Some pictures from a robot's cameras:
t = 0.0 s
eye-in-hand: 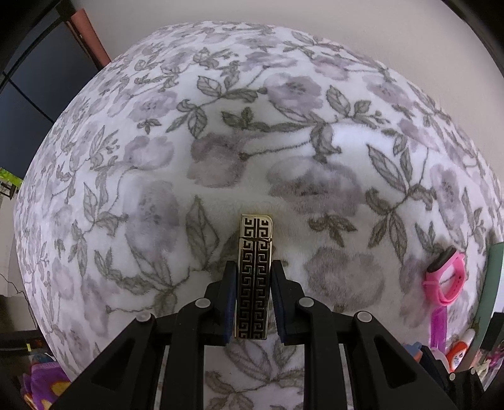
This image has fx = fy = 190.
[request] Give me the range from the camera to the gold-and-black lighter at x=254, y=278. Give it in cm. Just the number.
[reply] 10.9
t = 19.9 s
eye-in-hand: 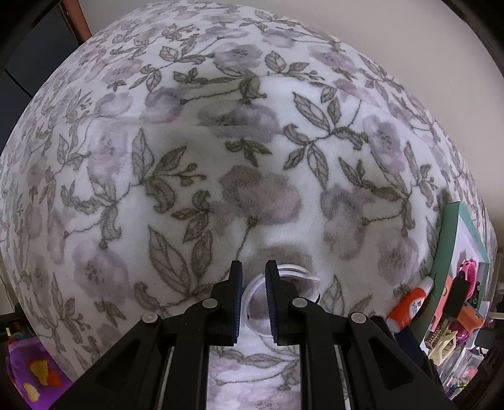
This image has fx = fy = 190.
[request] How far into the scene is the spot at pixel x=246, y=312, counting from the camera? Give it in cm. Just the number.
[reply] 13.3
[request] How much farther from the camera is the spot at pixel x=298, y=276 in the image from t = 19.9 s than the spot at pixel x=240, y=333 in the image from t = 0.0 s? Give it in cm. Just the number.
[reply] 3.6
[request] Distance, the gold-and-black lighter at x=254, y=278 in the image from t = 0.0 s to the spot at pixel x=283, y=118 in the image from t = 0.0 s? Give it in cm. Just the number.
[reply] 13.7
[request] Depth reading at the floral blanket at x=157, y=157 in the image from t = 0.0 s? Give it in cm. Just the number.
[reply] 16.1
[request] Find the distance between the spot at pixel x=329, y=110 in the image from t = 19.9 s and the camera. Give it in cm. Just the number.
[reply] 16.9
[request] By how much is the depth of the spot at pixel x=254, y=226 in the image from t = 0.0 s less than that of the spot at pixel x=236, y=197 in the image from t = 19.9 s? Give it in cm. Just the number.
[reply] 3.1
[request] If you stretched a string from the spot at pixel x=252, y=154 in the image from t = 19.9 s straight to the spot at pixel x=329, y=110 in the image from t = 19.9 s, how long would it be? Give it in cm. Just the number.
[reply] 10.0
